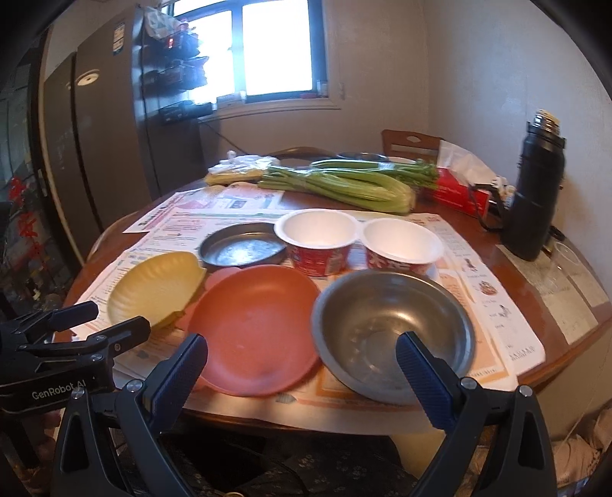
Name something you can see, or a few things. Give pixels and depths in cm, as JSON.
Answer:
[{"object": "steel bowl", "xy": [390, 329], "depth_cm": 22.2}]

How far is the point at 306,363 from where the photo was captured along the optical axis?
0.17 meters

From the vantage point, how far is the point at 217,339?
0.21m

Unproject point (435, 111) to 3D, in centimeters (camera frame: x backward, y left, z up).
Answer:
(-108.0, -84.1, 99.7)

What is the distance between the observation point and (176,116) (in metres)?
0.82

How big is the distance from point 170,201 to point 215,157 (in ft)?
3.19

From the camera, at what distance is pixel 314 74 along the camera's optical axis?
44.57 inches

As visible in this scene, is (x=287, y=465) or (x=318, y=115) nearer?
(x=287, y=465)

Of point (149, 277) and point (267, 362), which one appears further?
point (149, 277)

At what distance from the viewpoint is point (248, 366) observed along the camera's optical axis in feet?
0.62

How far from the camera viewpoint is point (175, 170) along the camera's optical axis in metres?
1.05

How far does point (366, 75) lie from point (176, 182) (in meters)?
1.30

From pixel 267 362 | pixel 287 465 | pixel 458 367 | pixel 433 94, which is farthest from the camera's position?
pixel 433 94

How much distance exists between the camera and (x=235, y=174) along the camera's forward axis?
61.8cm

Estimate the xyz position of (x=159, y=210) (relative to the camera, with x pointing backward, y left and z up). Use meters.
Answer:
(-0.543, 0.395, 0.156)

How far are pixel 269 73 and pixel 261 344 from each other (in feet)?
5.43

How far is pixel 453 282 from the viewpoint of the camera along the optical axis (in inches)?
10.69

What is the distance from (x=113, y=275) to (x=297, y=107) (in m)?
1.39
